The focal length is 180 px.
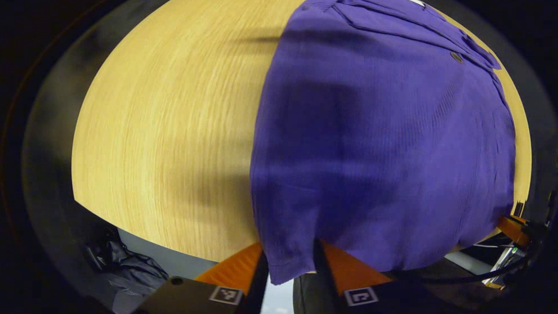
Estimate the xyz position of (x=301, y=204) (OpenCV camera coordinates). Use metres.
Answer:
(0.018, 0.044, 0.141)

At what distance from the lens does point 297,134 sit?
0.14 metres

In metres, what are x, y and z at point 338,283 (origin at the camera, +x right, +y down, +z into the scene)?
(0.031, 0.076, 0.069)

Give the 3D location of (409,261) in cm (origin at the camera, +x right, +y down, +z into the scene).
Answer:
(13.5, 12.0, 11.8)

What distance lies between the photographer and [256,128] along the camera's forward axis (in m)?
0.15

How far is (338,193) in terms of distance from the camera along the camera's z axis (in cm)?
13.9

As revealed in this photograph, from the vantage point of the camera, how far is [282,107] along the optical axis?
0.15 meters

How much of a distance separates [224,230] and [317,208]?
9.2cm

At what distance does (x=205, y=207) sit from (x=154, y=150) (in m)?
0.09

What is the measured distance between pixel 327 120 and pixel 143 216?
243 millimetres

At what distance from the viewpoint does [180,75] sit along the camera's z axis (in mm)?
159

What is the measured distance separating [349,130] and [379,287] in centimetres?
12.8

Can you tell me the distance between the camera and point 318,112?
0.14m

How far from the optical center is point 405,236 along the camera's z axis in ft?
0.41

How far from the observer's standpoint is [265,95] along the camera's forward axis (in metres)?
0.15

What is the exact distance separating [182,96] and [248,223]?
158 mm

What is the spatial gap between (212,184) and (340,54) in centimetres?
18.6

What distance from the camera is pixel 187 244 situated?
0.16m
